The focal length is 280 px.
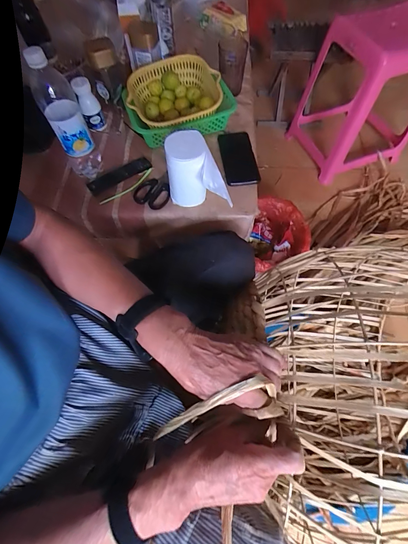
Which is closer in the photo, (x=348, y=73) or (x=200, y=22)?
(x=200, y=22)

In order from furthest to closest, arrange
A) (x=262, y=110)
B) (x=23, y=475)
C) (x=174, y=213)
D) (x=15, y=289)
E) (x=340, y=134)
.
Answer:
(x=262, y=110)
(x=340, y=134)
(x=174, y=213)
(x=23, y=475)
(x=15, y=289)

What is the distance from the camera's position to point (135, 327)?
32.6 cm

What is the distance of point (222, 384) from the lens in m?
0.310

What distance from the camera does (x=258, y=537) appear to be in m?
0.330

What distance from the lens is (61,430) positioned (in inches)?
13.65

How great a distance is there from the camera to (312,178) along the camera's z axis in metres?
1.194

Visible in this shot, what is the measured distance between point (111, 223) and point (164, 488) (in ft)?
1.597

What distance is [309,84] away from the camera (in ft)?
3.678

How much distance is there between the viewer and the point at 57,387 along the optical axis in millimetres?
335

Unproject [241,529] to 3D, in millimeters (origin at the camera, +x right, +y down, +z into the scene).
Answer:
(44, 308, 331)

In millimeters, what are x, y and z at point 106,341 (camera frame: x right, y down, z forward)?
(-150, 107, 426)

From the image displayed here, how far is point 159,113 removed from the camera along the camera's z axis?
670 millimetres

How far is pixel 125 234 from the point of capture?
0.640m

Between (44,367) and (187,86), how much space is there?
0.718 m

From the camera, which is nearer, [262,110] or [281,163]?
[281,163]

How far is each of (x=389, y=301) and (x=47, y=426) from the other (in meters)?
0.741

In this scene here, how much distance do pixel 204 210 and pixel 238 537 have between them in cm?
51.3

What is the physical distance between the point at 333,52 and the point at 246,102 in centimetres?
57.2

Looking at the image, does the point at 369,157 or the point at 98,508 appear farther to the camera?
the point at 369,157

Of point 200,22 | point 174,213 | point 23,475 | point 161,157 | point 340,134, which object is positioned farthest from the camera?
point 340,134

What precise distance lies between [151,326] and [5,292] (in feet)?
0.496

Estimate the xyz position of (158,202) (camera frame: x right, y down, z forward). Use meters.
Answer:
(-0.097, -0.148, 0.592)
